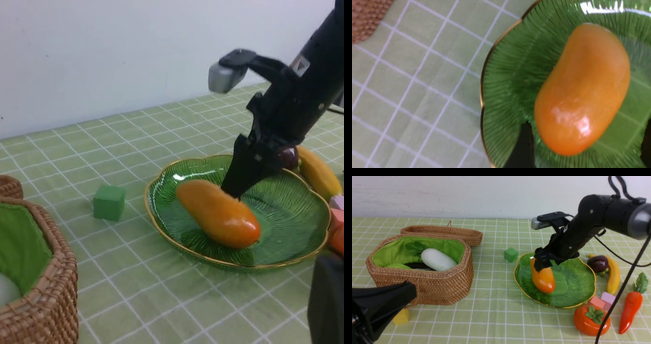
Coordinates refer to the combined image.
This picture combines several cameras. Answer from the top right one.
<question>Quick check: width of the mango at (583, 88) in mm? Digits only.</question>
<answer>58</answer>
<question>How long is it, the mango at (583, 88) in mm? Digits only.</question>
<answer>102</answer>
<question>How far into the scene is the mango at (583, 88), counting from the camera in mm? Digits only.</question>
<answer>153</answer>
